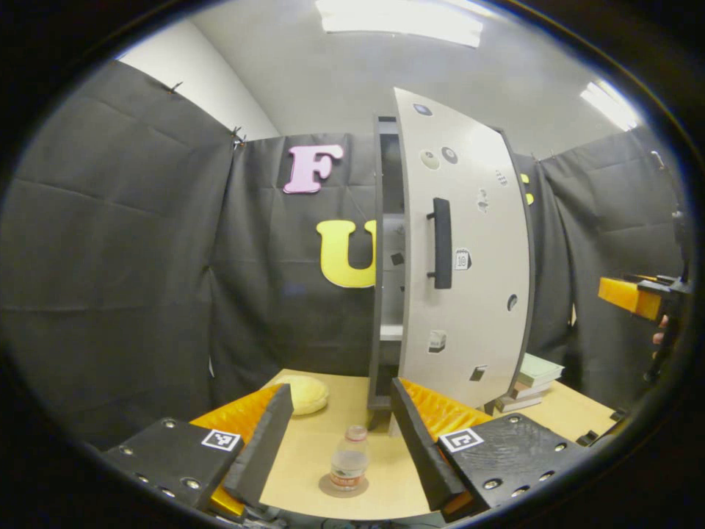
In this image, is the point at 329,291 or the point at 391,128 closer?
the point at 391,128

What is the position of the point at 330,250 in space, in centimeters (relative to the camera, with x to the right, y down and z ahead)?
(-9.8, -6.8, 102.5)

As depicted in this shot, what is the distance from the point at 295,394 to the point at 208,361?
0.608 m

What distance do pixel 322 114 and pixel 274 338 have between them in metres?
2.605

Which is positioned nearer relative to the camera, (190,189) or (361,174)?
(190,189)

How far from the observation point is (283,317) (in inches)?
39.08

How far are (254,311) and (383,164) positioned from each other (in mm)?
882

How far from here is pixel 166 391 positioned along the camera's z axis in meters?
0.607

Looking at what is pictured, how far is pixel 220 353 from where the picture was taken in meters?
0.963

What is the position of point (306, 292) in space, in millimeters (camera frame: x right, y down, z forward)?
(-199, 136, 1002)

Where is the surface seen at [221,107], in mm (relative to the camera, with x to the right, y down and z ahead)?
(-1054, -1487, 1293)

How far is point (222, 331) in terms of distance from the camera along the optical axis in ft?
3.198

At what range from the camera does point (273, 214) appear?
107.1cm

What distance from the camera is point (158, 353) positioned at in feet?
2.069

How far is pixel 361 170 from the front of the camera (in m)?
1.155

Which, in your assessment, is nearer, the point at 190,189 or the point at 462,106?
the point at 190,189

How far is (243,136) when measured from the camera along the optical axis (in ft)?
4.122

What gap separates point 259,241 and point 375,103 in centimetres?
209.2

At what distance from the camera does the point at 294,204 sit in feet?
3.575

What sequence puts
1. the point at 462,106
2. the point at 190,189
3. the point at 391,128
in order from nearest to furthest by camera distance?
the point at 391,128 < the point at 190,189 < the point at 462,106

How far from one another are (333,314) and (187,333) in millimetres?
665

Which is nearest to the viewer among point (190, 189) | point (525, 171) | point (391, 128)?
point (391, 128)

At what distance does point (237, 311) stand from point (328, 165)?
958mm
